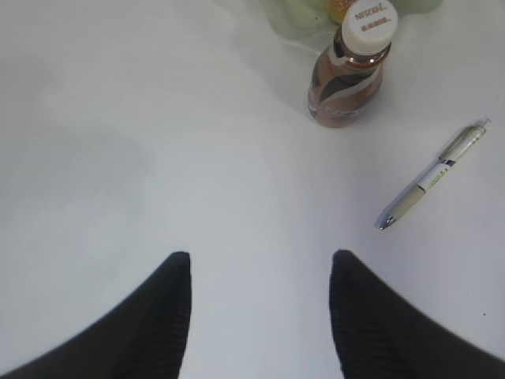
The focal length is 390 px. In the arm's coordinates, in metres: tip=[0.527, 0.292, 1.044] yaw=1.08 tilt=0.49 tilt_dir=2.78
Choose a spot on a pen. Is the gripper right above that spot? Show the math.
Pen: pixel (463, 141)
Going straight down, the gripper lands at: (274, 241)
Offset right in the picture ≈ 0.181 m
Offset up in the picture ≈ 0.097 m
Picture right, in the arm's axes = (cos(yaw), sin(yaw)) = (cos(1.08), sin(1.08)) = (0.471, 0.882)
Picture up, in the arm's axes = (-sin(yaw), cos(yaw)) = (-0.882, 0.471)
Move = offset right × picture right + offset up × picture up = 0.181 × (0.471, 0.882) + 0.097 × (-0.882, 0.471) = (0.000, 0.205) m
New position = tip + move = (0.527, 0.292) + (0.000, 0.205) = (0.527, 0.497) m
Distance to move = √(0.000² + 0.205²) = 0.205 m
Lined up (within 0.02 m)? 0.205 ≥ 0.02, so no
